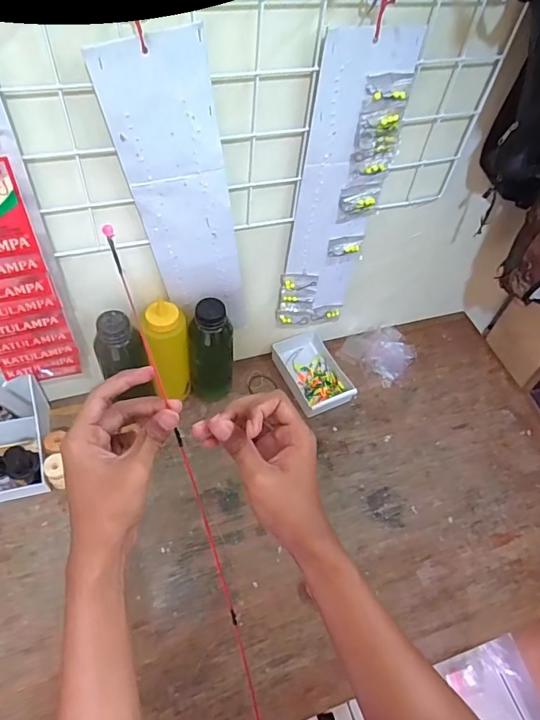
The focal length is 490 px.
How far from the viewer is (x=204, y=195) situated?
51.6cm

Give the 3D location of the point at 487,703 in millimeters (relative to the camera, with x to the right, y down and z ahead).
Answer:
(522, 824, 1162)

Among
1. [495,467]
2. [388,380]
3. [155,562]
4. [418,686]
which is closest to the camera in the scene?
[418,686]

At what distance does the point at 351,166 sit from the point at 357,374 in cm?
36.9

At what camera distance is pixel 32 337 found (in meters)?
0.600

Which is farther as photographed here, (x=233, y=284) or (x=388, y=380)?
(x=388, y=380)

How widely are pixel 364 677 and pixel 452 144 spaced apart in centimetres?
58.4

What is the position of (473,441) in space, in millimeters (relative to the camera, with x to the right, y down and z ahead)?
(320, 129, 764)

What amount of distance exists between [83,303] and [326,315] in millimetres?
353

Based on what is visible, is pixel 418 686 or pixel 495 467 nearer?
pixel 418 686

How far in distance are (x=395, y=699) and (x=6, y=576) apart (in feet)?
1.612

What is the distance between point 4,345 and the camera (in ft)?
1.949

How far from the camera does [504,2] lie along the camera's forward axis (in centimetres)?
47.6

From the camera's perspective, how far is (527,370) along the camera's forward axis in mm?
913

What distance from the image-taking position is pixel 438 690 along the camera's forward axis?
0.348m

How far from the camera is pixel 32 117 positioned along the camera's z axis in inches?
16.78

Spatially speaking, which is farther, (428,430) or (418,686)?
(428,430)

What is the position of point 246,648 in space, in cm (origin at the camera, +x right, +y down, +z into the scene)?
(-2.8, 34.7, 58.3)

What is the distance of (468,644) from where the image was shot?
1.967 ft

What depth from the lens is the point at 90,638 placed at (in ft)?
1.038

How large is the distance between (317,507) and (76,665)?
0.193 metres

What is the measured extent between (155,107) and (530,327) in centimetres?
75.1

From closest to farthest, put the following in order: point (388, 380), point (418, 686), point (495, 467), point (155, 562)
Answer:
point (418, 686)
point (155, 562)
point (495, 467)
point (388, 380)
